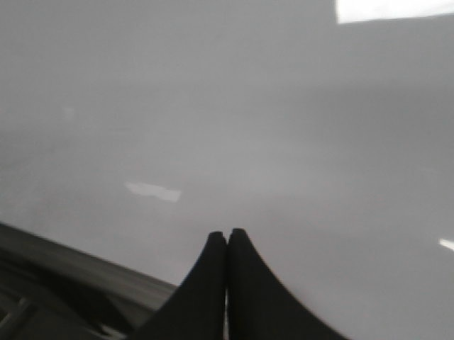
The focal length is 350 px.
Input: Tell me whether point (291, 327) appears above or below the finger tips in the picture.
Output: Below
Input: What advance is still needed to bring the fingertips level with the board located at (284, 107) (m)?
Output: 0.090m
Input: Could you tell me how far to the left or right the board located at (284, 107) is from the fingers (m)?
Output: Right 0.030m
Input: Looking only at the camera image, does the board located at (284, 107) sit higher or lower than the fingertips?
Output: Higher
